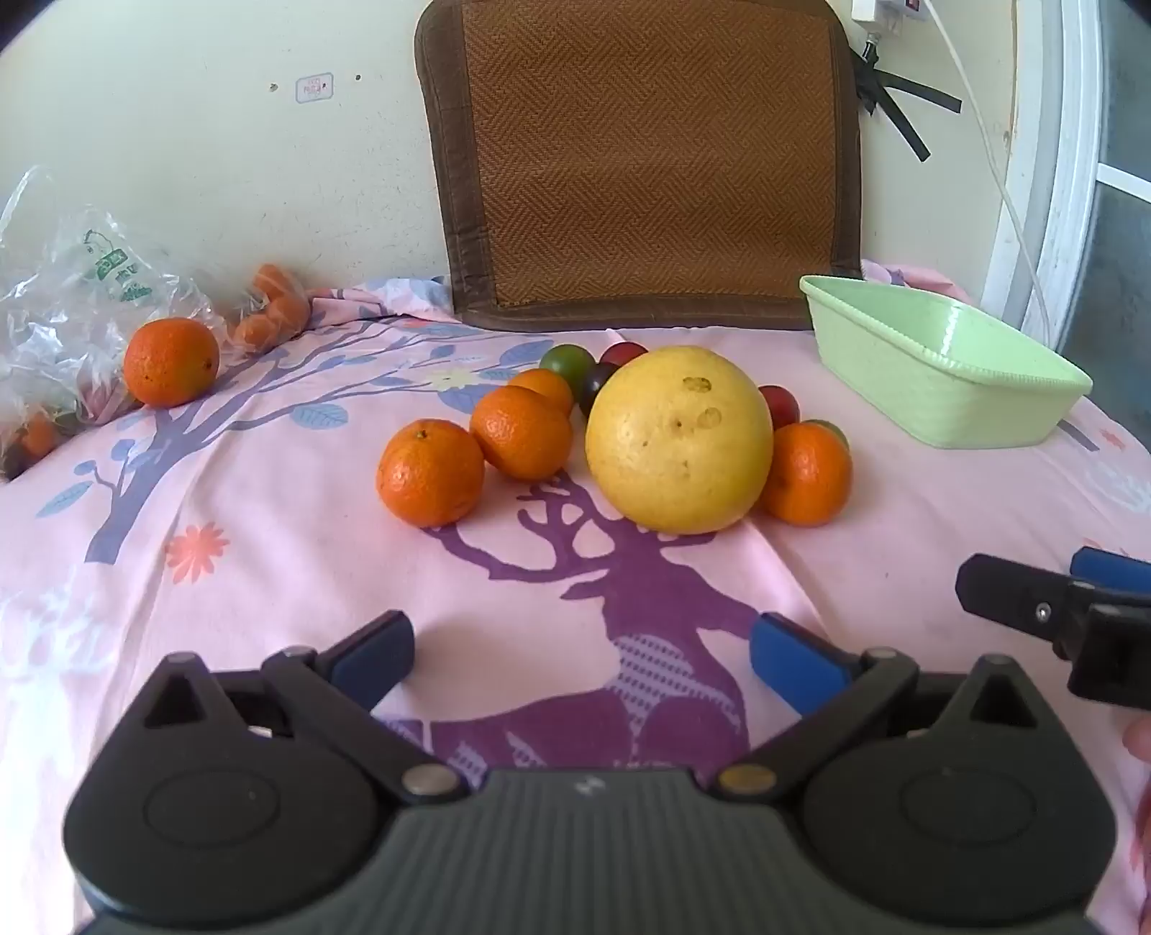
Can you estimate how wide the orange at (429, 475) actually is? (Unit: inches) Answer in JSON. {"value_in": 1.5}
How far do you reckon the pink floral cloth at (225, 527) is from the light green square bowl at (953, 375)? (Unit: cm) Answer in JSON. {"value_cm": 32.9}
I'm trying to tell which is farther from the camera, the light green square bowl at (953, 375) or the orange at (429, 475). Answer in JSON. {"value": "light green square bowl"}
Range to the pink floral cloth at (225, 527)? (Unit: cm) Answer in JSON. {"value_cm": 18.4}
